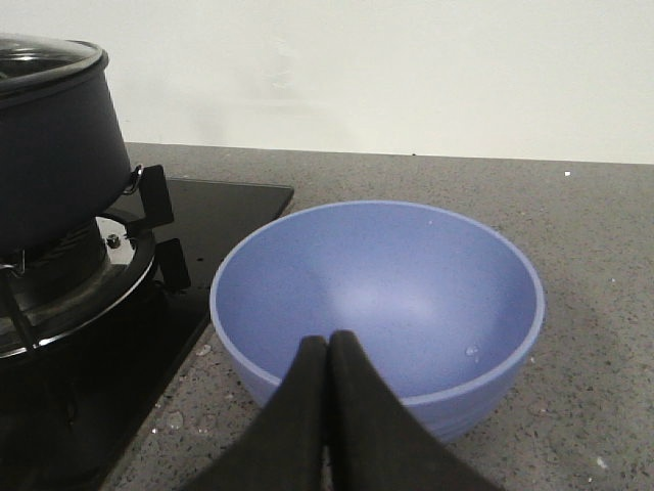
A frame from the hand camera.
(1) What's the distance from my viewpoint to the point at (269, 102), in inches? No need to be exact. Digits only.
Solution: 22
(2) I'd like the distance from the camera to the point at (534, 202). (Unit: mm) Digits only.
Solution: 435
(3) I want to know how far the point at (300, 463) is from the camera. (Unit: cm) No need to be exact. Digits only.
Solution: 7
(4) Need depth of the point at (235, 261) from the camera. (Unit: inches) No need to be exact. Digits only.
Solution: 10
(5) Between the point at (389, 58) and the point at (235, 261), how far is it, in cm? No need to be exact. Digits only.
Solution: 33
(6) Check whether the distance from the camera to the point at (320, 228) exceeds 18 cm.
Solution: Yep.
